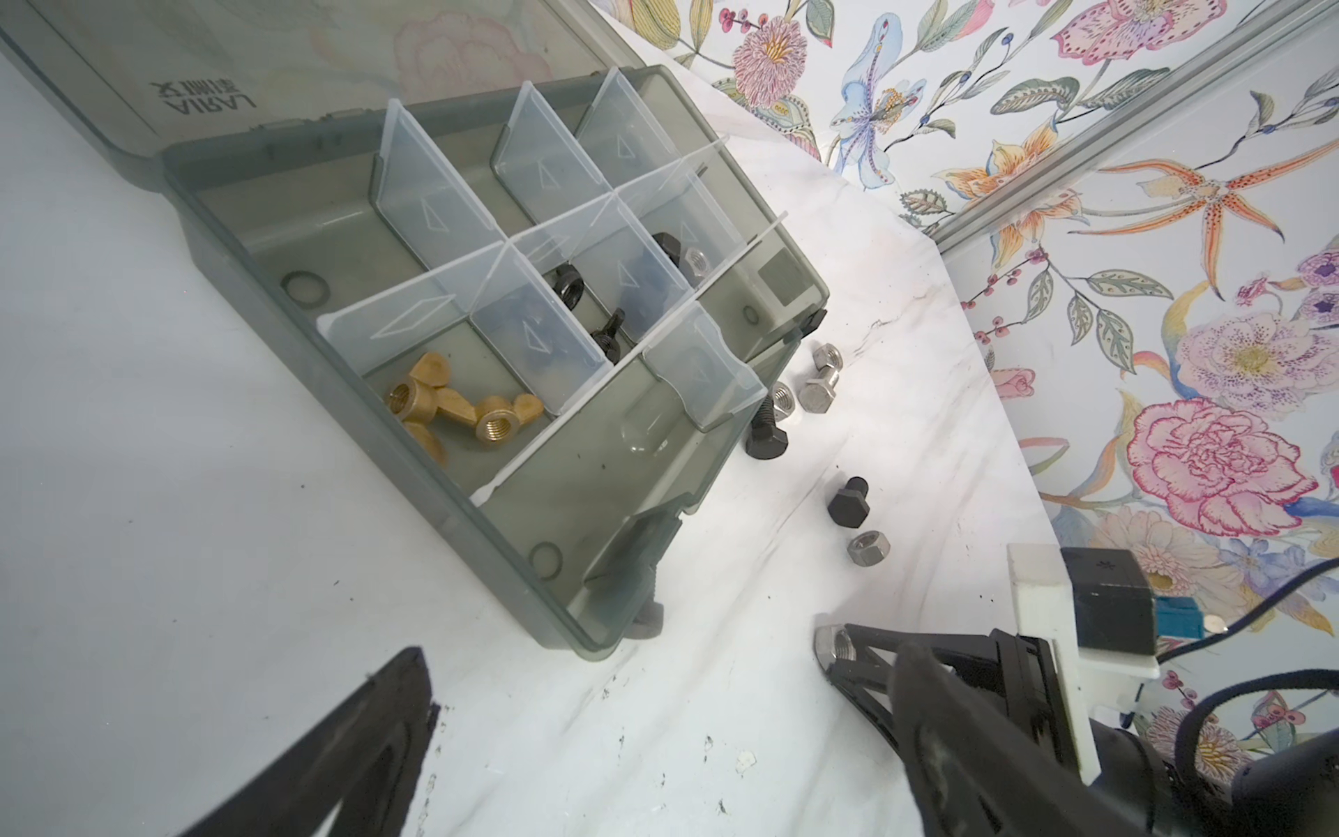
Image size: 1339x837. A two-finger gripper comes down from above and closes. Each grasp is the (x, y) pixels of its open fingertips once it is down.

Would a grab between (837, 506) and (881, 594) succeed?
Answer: No

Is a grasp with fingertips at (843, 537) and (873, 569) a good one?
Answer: Yes

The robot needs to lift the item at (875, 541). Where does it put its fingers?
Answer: [[850, 589], [865, 514]]

